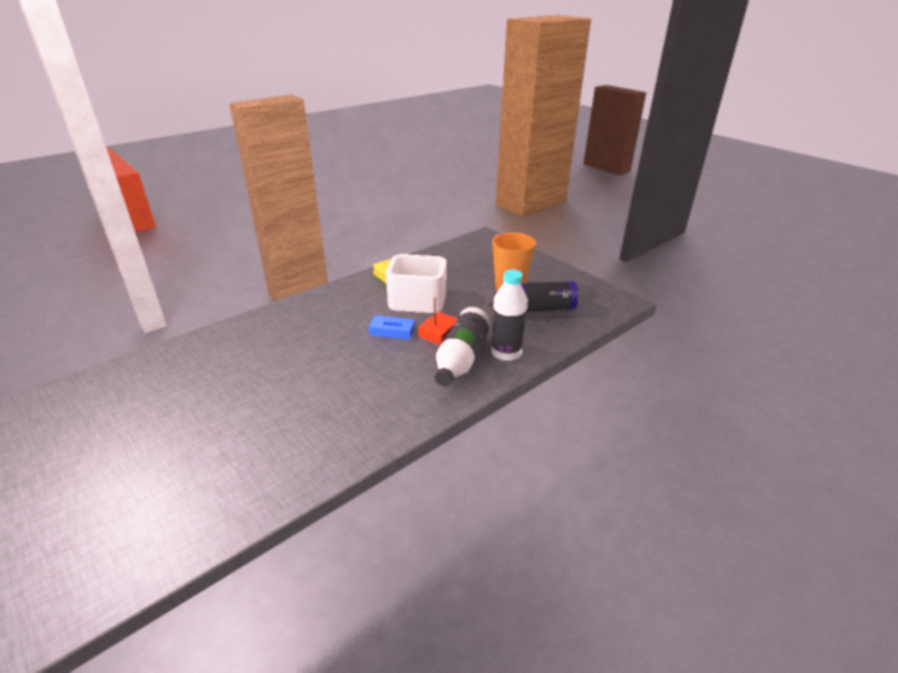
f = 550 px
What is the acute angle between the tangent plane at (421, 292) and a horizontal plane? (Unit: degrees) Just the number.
90
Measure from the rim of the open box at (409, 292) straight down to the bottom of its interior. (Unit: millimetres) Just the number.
71
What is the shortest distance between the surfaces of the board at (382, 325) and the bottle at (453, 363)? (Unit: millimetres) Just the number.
81
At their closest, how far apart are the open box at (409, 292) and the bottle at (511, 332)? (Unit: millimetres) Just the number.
159
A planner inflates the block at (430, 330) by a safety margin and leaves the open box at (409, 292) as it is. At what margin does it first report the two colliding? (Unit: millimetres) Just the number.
34
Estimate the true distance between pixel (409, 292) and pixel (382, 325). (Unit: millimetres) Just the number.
100
